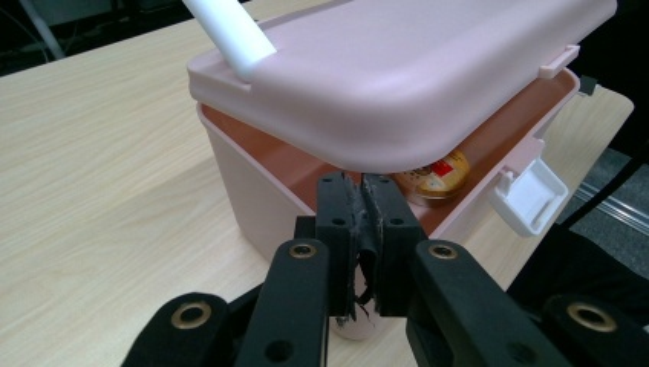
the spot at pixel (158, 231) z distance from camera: 0.283 m
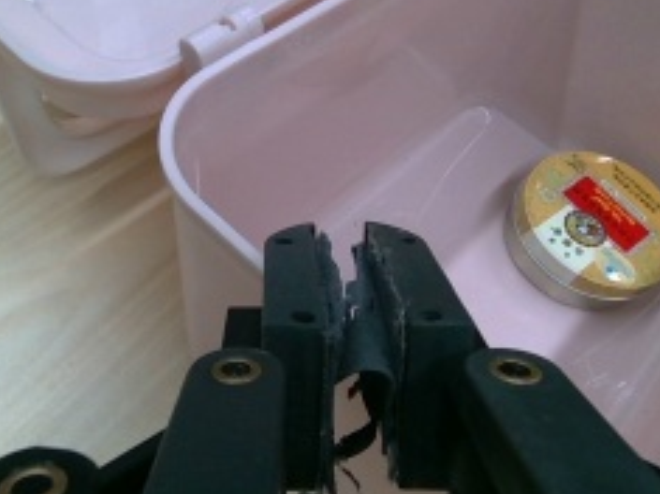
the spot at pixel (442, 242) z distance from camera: 0.276 m
